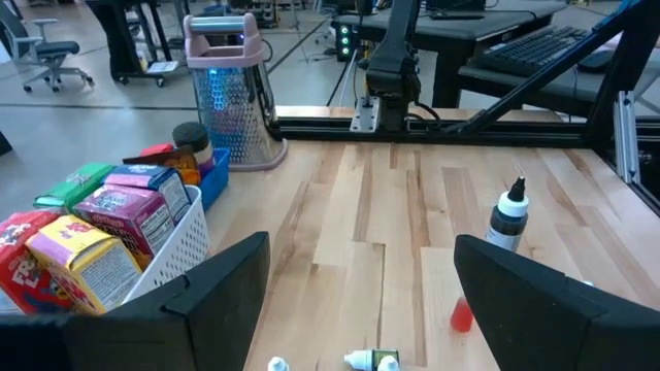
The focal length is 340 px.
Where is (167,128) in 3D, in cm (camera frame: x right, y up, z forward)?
(-139.8, 51.2, 281.4)

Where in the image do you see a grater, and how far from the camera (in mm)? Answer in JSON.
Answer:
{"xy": [234, 94], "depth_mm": 546}

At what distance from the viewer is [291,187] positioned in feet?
1.799

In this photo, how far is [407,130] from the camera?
2.154ft

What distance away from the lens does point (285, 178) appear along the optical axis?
57.0cm

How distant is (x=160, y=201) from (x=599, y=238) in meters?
0.521

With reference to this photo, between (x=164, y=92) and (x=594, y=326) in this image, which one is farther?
(x=164, y=92)

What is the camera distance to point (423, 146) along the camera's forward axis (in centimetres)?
63.6

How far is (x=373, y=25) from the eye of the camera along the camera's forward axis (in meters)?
0.978

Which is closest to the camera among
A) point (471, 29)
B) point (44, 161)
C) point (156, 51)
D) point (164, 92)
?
point (471, 29)

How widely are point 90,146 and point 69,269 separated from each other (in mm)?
2932

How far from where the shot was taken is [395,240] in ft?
1.430

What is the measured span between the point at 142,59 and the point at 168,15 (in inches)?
37.97

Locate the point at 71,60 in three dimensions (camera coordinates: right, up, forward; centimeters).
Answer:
(-359.8, 177.2, 455.4)

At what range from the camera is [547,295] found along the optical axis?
6.7 centimetres

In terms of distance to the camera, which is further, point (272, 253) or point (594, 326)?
point (272, 253)

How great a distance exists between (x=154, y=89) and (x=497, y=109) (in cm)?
387.6

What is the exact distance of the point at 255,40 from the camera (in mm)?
520
